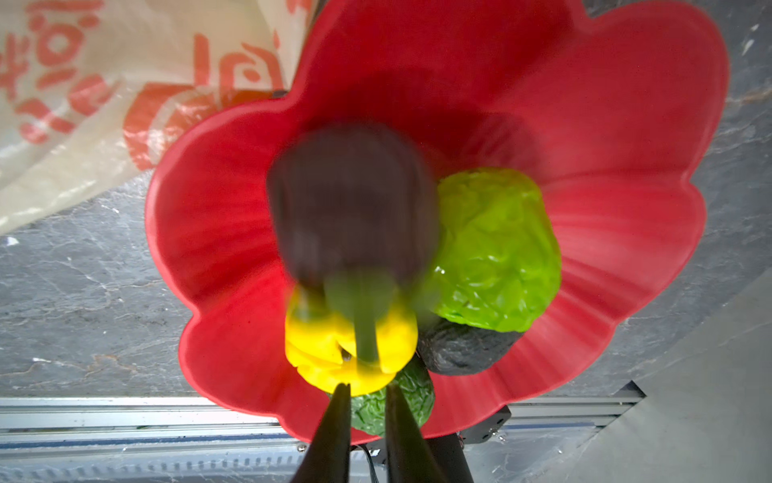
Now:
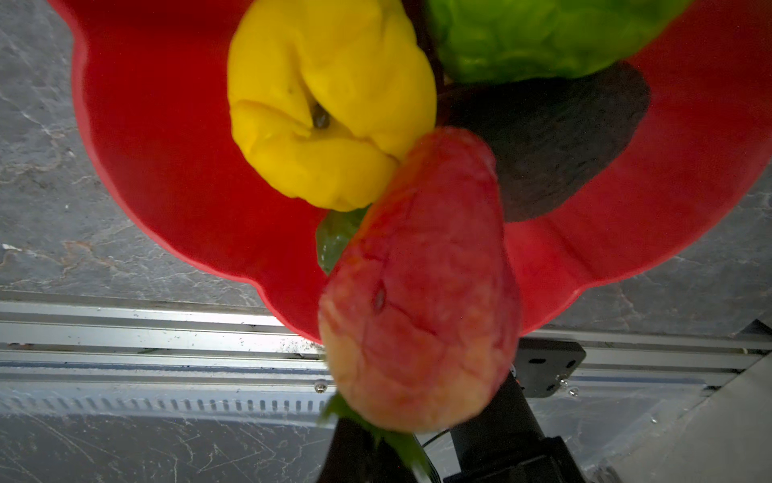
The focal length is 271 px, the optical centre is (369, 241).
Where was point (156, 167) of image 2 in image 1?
[218, 353]
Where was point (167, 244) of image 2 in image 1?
[220, 403]
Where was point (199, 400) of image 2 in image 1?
[189, 462]
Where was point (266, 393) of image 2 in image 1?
[252, 453]
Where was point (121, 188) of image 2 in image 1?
[196, 377]
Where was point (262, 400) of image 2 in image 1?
[247, 458]
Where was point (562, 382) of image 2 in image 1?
[494, 433]
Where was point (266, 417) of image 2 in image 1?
[249, 470]
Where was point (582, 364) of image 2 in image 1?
[509, 419]
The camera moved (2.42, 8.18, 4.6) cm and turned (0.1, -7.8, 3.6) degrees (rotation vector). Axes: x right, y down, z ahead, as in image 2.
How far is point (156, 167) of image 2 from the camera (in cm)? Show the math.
Match in image 1: (218, 353)
Lens distortion: small
Corrected for the turn = (218, 353) rotated by (-0.1, 7.8, -3.6) degrees = (270, 354)
Disparity in y = 354 - 167 = 187 px
Pixels from centre = 354 - 241 = 113 px
Depth = (focal length * move down - pixels from centre * move ahead) / disparity = (271 * 8.18 - 113 * 4.6) / 187 = (2216.78 - 519.8) / 187 = 1696.98 / 187 = 9.1 cm
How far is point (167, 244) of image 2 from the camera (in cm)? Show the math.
Match in image 1: (220, 403)
Lens distortion: small, but non-square pixels can throw off triangulation
Depth by eye ~ 10.3 cm
